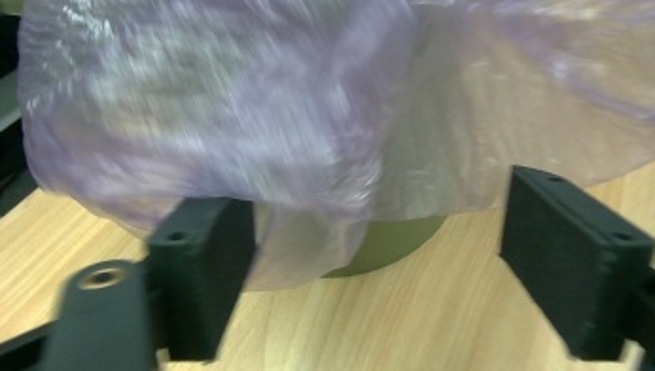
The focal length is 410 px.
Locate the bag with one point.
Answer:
(231,86)

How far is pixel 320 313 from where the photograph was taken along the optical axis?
0.244 metres

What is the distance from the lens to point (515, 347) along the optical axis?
0.646ft

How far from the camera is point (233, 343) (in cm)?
24.7

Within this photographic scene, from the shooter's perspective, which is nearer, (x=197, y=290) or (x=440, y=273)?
(x=197, y=290)

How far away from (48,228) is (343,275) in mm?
302

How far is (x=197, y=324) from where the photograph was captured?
0.077 m

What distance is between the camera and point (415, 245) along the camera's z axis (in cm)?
25.1

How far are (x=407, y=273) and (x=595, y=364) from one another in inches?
4.02

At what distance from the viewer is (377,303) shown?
0.236 metres

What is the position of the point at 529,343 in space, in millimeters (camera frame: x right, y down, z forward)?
(100, 78, 196)

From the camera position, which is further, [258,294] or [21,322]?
[21,322]

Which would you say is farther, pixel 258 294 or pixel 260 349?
pixel 258 294

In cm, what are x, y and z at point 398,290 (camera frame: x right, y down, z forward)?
(4.2, 6.1, 23.8)

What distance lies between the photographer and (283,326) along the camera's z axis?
245 millimetres

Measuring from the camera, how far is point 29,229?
15.66 inches

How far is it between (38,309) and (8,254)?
97 mm

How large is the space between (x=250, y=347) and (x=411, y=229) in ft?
0.385
